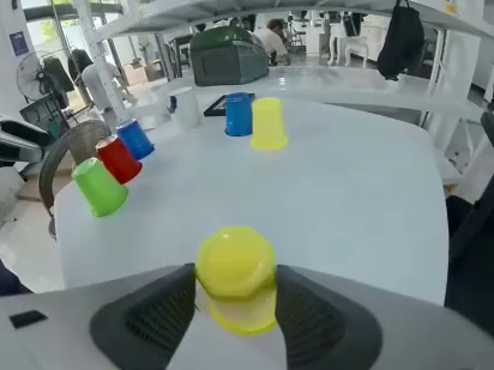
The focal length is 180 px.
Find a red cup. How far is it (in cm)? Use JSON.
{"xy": [114, 153], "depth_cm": 28.7}
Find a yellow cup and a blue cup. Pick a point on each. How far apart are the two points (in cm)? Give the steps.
Yellow cup: at (236, 260), depth ≈ 9.5 cm
Blue cup: at (236, 102), depth ≈ 33.4 cm
Difference in the image plane ≈ 19.4 cm
Depth difference = 33.4 - 9.5 = 23.9 cm
Total distance = sqrt(difference in the image plane^2 + depth difference^2) = sqrt(19.4^2 + 23.9^2) = 30.8 cm
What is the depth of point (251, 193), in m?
0.244
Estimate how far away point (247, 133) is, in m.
0.368
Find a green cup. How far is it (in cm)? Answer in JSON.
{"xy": [103, 192], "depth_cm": 24.2}
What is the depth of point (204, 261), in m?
0.096
